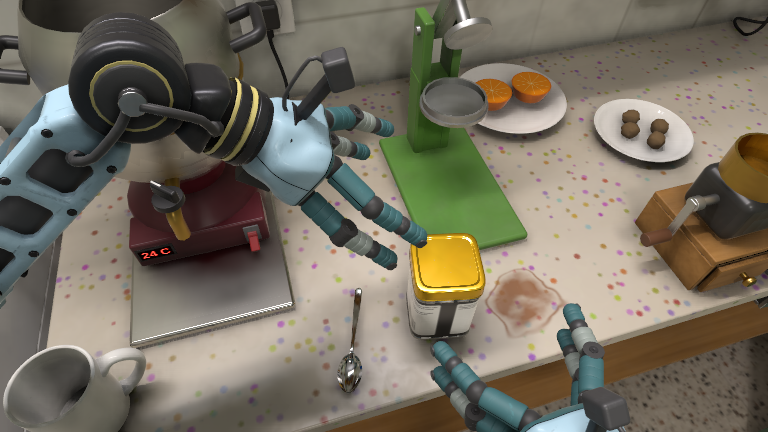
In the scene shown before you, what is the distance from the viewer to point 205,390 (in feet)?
1.81

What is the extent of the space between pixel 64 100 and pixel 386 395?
1.390 ft

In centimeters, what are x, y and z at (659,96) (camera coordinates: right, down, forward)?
(51.3, -22.2, 89.8)

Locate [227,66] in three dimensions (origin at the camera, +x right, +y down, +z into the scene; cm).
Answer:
(-16.4, -15.7, 50.5)

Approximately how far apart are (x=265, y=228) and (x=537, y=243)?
1.246 feet

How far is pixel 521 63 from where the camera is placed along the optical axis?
960mm

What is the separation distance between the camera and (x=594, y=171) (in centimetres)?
77.5

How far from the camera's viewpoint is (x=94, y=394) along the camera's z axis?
0.47m

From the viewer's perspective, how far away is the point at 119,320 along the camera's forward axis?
60.5cm

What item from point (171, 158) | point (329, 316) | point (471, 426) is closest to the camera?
point (471, 426)

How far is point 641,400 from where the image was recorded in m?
1.40

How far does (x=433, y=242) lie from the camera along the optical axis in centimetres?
54.3

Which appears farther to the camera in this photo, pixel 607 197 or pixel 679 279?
pixel 607 197

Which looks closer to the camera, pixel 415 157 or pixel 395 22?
pixel 415 157

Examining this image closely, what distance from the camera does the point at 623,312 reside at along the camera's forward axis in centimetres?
61.9

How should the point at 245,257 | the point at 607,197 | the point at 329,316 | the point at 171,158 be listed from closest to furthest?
the point at 171,158
the point at 329,316
the point at 245,257
the point at 607,197

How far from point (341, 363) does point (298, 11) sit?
55.0 cm

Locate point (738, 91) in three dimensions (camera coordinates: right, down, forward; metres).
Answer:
(0.669, -0.235, 0.910)

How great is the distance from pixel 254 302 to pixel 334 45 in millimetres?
473

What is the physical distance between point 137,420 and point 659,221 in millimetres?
695

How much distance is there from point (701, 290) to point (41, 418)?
0.79 metres

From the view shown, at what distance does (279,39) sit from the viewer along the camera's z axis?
31.55 inches

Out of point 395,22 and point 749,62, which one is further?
point 749,62
